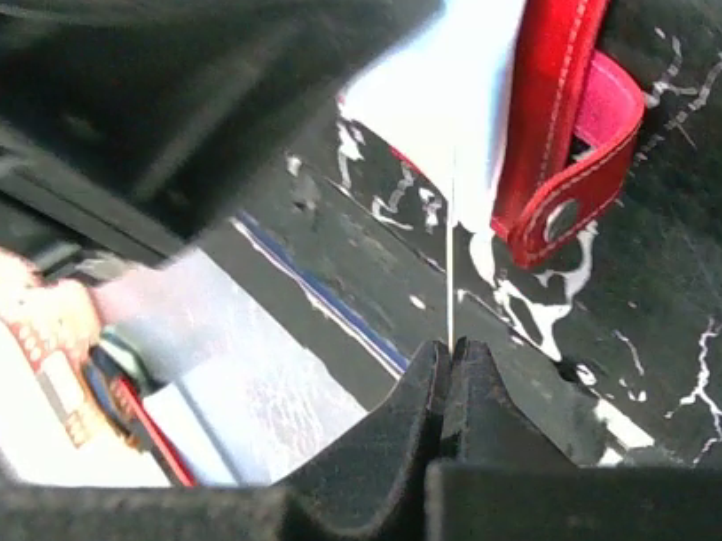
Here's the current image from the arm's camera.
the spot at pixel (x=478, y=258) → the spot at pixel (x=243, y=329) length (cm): 25
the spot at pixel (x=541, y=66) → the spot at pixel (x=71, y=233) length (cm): 10
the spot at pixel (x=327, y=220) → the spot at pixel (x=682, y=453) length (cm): 16
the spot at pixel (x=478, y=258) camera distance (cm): 23
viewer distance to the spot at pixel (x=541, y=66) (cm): 16
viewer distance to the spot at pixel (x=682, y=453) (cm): 20
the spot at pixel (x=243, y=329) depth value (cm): 46
